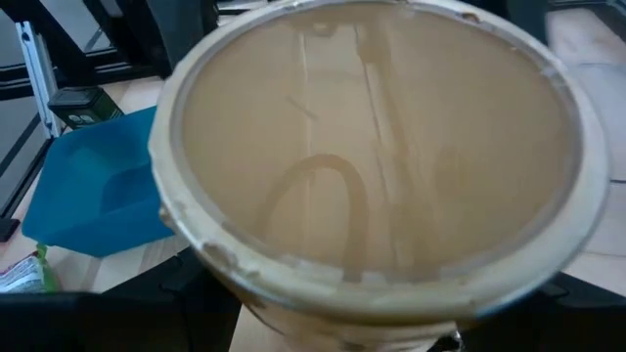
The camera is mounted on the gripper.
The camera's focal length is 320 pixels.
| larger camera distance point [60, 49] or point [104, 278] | point [60, 49] |
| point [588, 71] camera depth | 35.1 cm |
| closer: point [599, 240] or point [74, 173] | point [599, 240] |
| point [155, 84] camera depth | 48.1 cm |
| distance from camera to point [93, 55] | 50.3 cm |
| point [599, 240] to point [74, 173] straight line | 48.5 cm |
